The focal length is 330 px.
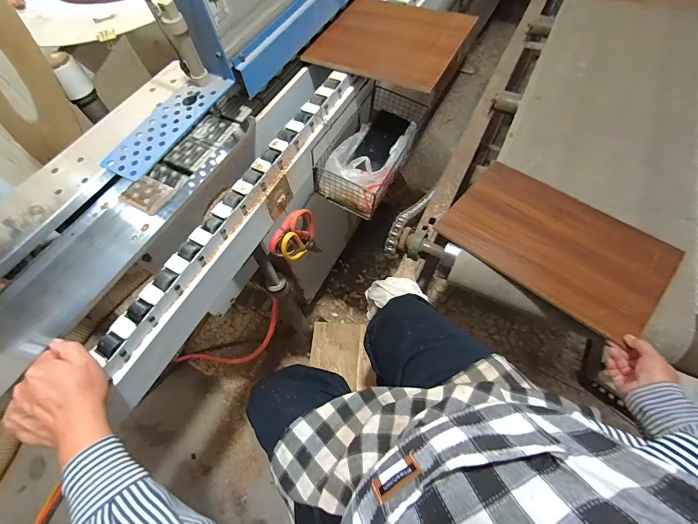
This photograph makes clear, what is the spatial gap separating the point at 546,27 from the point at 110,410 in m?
1.498

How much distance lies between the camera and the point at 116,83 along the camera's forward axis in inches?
69.93

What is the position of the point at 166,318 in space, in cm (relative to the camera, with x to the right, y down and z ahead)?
(-25.2, 7.7, 45.2)

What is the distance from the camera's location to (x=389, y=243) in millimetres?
732

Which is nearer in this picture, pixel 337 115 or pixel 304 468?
pixel 304 468

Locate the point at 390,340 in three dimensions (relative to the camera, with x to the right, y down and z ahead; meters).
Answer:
(0.078, 0.147, 0.634)

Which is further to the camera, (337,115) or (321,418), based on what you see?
(337,115)

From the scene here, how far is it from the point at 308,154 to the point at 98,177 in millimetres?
341

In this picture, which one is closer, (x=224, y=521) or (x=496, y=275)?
(x=496, y=275)

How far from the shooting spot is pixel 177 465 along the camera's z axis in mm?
1133

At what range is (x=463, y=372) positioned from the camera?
0.555 meters

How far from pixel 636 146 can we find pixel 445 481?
904 mm

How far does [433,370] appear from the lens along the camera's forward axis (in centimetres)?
57.4

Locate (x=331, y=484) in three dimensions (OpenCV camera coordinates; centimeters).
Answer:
(-2.5, 31.6, 47.9)

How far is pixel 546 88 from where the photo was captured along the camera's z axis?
0.916 metres

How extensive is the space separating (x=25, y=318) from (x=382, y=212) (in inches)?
49.68

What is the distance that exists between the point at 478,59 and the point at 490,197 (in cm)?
184.6

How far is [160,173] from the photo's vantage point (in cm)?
53.9

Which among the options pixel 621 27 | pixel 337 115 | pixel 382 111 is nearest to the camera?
pixel 337 115

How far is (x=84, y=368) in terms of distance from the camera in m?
0.368

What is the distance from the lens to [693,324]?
59.0 centimetres

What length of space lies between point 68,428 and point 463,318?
1.244 metres

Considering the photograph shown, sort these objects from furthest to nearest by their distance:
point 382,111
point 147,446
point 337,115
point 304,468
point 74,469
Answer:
point 147,446
point 382,111
point 337,115
point 304,468
point 74,469
